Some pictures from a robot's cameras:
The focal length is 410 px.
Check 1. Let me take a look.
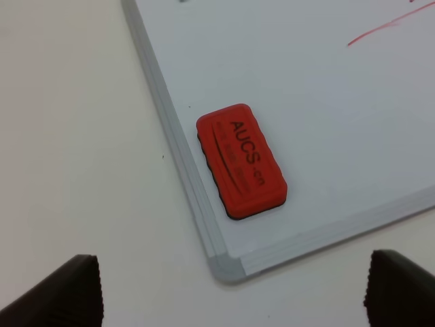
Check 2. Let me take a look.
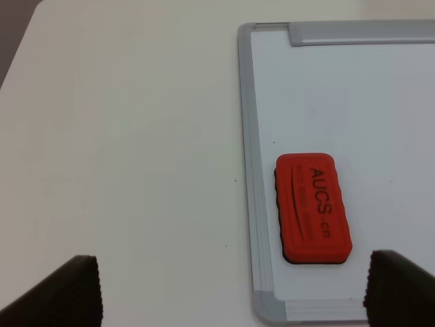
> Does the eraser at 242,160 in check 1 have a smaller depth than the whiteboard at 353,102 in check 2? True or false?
true
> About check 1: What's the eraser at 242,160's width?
about 0.056m
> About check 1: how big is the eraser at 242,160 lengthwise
about 0.105m
